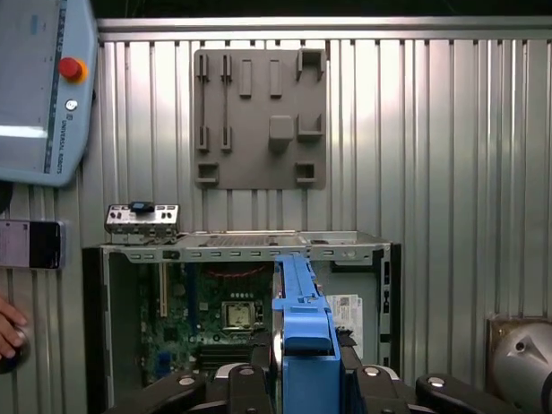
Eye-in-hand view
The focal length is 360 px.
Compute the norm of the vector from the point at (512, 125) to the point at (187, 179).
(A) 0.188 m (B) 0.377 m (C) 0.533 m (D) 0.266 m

(C) 0.533 m

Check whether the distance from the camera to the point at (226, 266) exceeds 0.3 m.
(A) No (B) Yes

(B) Yes

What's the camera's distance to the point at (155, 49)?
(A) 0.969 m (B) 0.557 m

(B) 0.557 m

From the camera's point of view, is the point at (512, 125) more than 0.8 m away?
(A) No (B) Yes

(A) No

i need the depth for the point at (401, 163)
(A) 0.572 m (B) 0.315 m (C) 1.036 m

(A) 0.572 m

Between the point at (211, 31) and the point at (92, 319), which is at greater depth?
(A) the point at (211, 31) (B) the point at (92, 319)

(A) the point at (211, 31)

